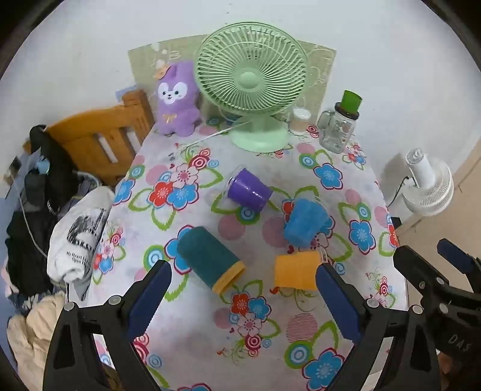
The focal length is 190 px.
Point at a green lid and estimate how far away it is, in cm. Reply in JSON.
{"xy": [351, 101], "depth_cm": 34.6}
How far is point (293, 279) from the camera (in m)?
0.262
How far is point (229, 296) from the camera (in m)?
0.293
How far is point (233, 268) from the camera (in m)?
0.265
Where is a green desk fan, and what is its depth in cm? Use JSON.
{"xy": [251, 68], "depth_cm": 24.6}
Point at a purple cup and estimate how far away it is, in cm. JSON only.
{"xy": [246, 190], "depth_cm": 33.8}
